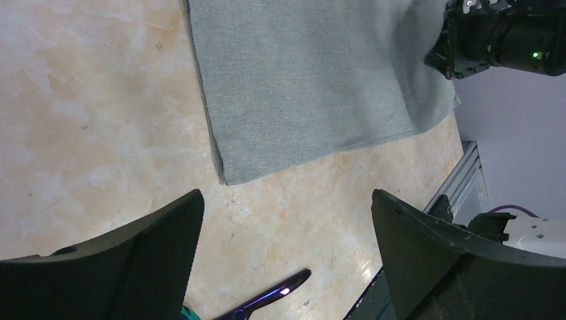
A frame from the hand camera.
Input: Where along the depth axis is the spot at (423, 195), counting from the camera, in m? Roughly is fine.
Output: 0.58 meters
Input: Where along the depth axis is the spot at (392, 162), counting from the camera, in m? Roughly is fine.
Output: 0.51 meters
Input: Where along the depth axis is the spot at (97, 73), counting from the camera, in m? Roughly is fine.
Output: 0.24 meters
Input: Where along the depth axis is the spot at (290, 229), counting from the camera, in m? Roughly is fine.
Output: 0.37 meters
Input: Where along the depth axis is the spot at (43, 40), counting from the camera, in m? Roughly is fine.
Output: 0.22 meters
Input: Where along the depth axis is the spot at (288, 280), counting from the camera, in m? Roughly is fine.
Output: 0.37 meters
